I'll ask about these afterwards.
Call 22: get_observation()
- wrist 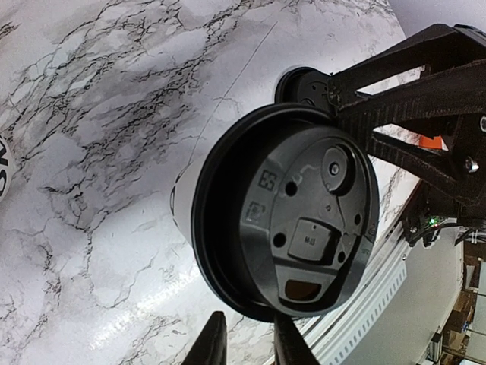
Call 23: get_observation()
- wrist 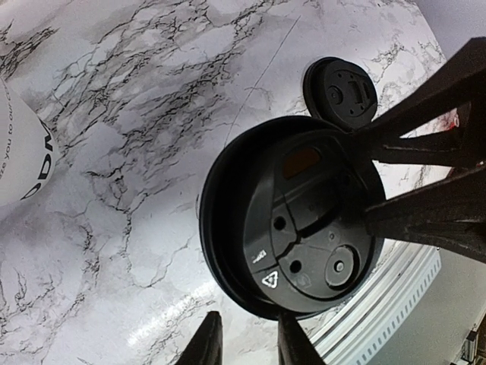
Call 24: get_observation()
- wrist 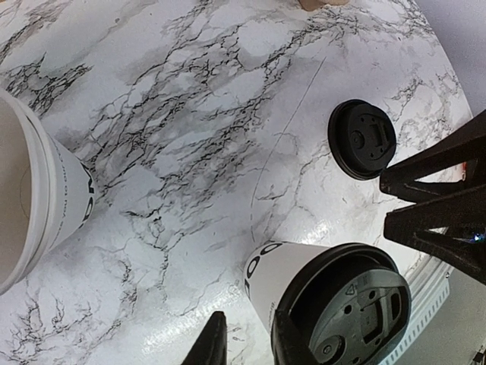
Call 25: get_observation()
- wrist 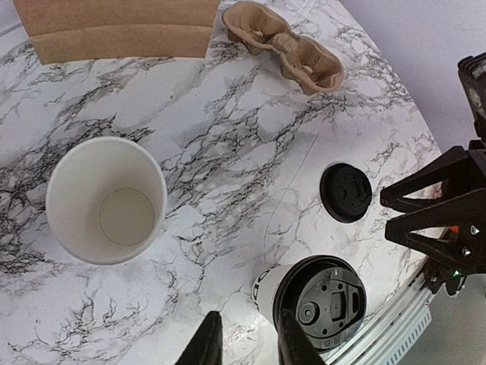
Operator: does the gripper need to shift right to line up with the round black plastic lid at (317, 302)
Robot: yes
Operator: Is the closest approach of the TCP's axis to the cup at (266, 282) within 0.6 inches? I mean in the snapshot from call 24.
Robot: no
